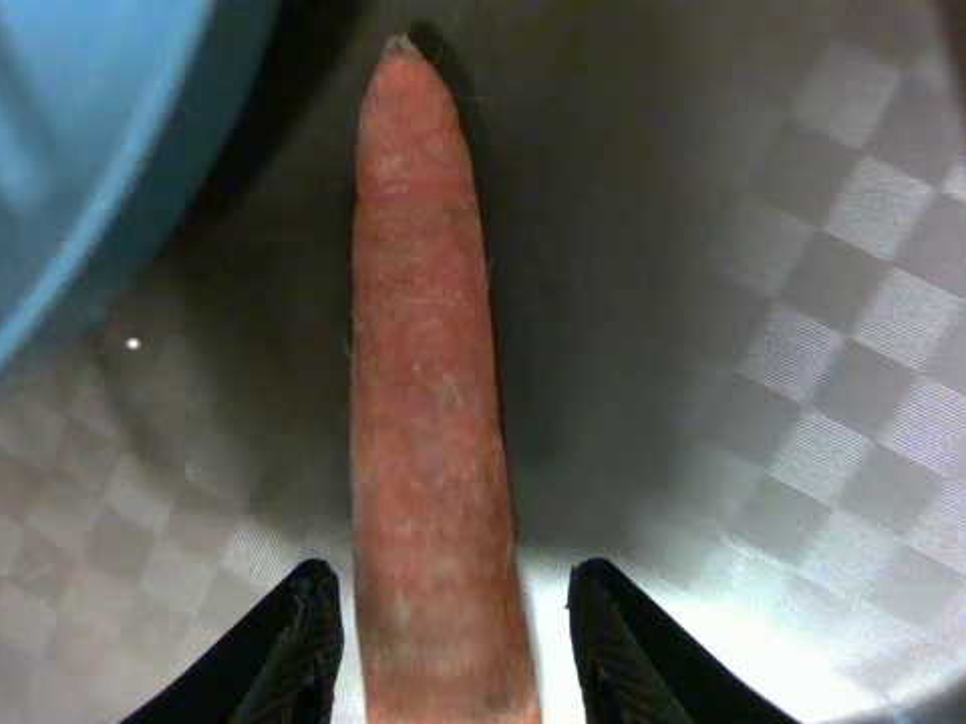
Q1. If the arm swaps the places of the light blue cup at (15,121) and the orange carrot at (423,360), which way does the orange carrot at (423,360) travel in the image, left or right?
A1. left

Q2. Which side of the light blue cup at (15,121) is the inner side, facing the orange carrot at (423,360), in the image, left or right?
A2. right

